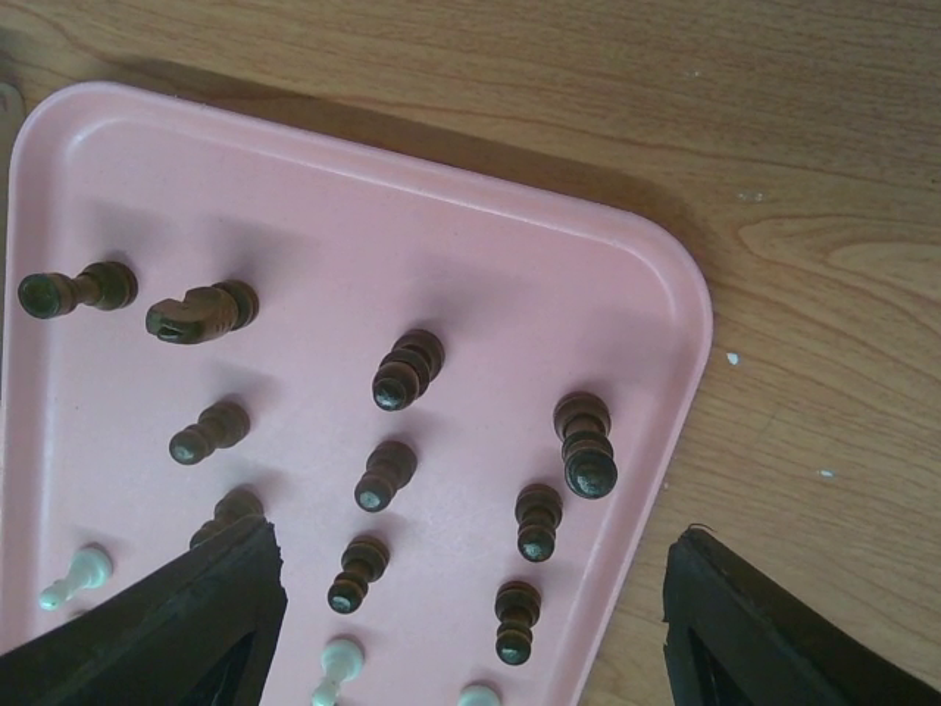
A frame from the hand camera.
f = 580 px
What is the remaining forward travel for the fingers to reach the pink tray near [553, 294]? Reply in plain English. The axial distance from the jaws to the pink tray is 95 mm.
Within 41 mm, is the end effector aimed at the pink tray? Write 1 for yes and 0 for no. 1
